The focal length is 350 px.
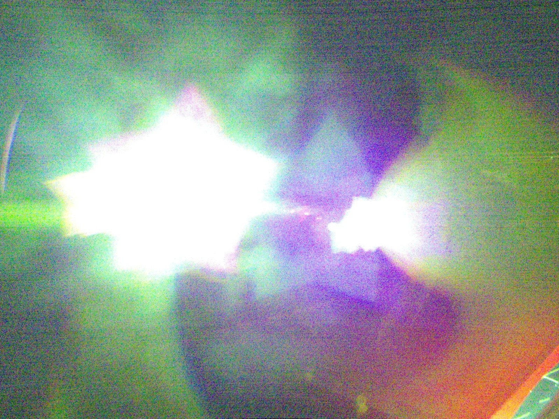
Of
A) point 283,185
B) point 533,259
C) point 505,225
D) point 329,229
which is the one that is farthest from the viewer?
point 283,185

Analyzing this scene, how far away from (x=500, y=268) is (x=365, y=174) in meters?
32.0

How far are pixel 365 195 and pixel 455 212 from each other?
9.75m

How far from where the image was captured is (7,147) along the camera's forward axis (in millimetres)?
31699

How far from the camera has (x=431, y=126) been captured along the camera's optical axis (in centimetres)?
4135

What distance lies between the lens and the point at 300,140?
44.3 meters

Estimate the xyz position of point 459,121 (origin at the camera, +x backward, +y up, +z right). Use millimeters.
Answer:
(-39883, 9713, 20679)

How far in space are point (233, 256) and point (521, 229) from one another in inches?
939

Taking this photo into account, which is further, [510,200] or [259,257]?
[510,200]

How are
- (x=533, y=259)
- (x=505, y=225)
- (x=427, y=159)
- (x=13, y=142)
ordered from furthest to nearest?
1. (x=427, y=159)
2. (x=13, y=142)
3. (x=505, y=225)
4. (x=533, y=259)

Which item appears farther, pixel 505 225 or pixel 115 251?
pixel 505 225

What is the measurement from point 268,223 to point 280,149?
2958 cm

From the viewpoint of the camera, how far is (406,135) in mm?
45641

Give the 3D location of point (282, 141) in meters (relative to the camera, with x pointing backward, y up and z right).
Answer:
(-43.03, 8.13, 0.35)

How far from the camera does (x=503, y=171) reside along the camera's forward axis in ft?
143

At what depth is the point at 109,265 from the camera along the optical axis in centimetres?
786

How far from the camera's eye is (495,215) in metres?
28.9

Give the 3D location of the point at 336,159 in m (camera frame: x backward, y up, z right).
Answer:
(-42.54, 5.97, 7.03)

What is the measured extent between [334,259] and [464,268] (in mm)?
3437

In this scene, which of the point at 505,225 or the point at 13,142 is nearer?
the point at 505,225

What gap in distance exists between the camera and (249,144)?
50.2 meters

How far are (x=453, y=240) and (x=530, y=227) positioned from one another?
14.9 meters

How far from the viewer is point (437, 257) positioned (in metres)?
10.1
